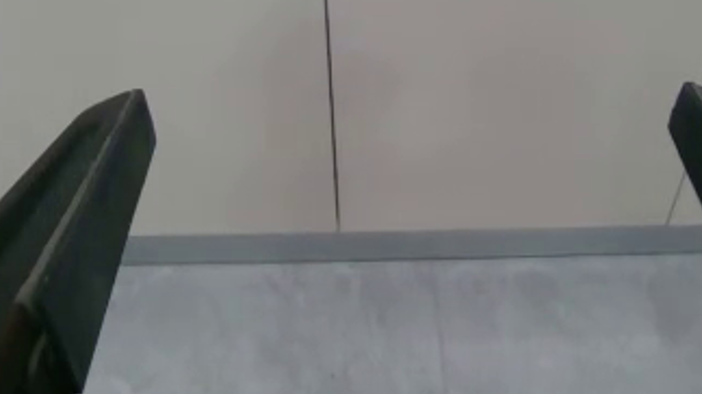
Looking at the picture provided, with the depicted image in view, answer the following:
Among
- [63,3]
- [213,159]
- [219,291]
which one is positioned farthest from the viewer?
[219,291]

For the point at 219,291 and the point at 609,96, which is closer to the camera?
the point at 609,96

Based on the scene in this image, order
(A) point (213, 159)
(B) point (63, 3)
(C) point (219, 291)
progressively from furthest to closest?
(C) point (219, 291) → (A) point (213, 159) → (B) point (63, 3)

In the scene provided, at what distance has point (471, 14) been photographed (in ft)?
2.22

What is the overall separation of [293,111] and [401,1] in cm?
17.3

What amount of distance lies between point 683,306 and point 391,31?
0.55 meters

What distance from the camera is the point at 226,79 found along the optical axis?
0.72 m

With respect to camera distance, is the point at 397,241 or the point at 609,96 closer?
the point at 609,96

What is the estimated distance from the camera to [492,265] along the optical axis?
0.98 metres

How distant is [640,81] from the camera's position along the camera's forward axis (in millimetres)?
731

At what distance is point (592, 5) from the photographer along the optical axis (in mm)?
670

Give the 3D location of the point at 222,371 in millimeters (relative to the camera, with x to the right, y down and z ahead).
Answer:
(-157, 211, 876)

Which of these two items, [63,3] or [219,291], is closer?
[63,3]

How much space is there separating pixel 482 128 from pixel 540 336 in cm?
29.4

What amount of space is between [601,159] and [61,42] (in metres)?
0.60

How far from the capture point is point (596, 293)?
94.0 centimetres

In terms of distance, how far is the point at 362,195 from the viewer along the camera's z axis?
848mm

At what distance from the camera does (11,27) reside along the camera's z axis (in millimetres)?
672

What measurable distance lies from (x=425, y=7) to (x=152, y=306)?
54.5 cm

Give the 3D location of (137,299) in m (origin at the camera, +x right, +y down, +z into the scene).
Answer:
(-0.285, 0.136, 0.954)

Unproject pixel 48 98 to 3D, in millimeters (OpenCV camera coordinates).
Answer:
(-316, -103, 730)

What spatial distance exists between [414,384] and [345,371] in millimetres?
86

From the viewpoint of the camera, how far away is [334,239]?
962mm
